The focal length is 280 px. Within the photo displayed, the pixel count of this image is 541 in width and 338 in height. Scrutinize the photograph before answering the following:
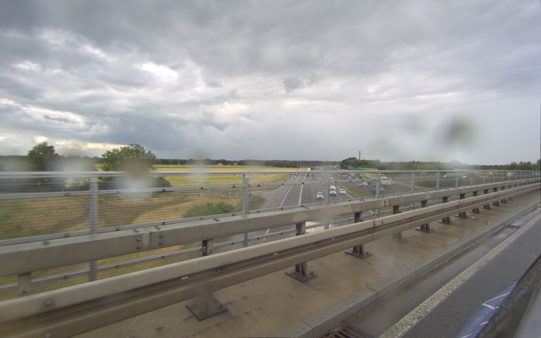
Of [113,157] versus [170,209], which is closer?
[170,209]

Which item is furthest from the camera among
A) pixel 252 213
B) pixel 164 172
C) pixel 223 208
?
pixel 252 213

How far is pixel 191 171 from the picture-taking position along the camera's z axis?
3590 mm

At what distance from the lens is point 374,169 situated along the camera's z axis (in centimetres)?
649

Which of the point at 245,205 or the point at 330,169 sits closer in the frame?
the point at 330,169

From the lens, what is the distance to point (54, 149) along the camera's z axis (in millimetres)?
74671

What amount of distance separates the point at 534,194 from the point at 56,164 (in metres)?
90.3

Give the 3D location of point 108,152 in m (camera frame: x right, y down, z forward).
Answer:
(-44.40, -3.66, 78.44)

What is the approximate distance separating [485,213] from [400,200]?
505 cm

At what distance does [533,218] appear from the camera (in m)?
8.01

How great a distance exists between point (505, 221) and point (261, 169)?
7391 mm

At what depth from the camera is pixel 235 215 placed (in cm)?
4814

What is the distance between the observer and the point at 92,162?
78.5m

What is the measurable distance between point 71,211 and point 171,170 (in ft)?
190

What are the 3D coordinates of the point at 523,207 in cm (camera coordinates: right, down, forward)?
(932, 147, 1017)

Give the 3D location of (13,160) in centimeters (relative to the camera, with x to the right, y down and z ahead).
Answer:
(-6440, -117, 7103)

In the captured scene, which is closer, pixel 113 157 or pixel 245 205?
pixel 245 205

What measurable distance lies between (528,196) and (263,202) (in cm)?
5044

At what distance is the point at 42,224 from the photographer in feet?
138

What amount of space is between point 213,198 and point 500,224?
6840cm

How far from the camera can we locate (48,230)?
1575 inches

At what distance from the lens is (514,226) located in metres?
6.96

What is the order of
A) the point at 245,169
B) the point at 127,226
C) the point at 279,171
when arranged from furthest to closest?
the point at 127,226
the point at 279,171
the point at 245,169
